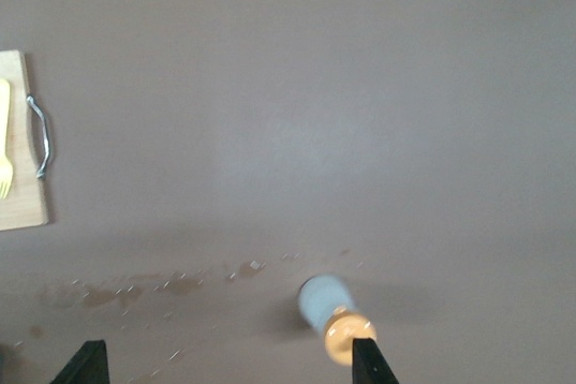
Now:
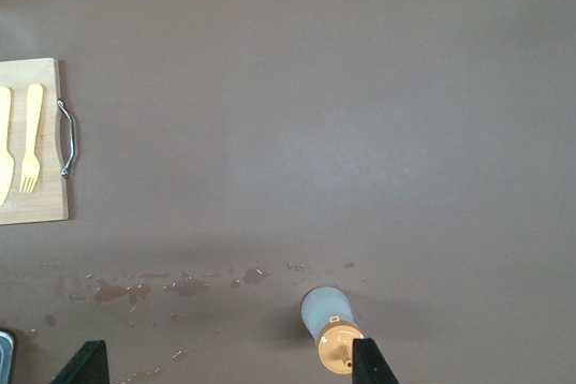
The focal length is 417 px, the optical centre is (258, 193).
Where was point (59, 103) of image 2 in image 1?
[29, 100]
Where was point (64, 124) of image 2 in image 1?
[36, 123]
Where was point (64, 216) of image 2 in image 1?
[43, 220]
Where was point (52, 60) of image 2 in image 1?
[17, 53]
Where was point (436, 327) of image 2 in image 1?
[432, 308]
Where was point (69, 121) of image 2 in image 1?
[41, 119]
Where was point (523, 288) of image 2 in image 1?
[514, 263]
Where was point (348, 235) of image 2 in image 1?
[341, 222]
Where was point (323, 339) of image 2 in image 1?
[330, 332]
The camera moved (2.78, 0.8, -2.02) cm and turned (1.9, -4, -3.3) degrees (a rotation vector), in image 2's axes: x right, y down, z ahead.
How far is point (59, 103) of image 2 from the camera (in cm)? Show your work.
Match in image 1: (29, 100)
Lens distortion: small
Corrected for the turn = (29, 100) rotated by (-1.9, 4, 3.3) degrees = (72, 106)
Parallax in x = 72 - 59 = 13 px
Pixels from centre = 72 - 258 = -186 px
Depth = (focal length × move right - pixels from centre × move ahead) / parallax = (417 × 2.78 - (-186) × (-2.02)) / 13 = (1159.26 - 375.72) / 13 = 783.54 / 13 = 60.3 cm
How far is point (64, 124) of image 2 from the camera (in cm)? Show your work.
Match in image 1: (36, 123)
Lens distortion: small
Corrected for the turn = (36, 123) rotated by (-1.9, 4, 3.3) degrees = (77, 128)
Parallax in x = 77 - 64 = 13 px
Pixels from centre = 77 - 258 = -181 px
Depth = (focal length × move right - pixels from centre × move ahead) / parallax = (417 × 2.78 - (-181) × (-2.02)) / 13 = (1159.26 - 365.62) / 13 = 793.64 / 13 = 61.0 cm
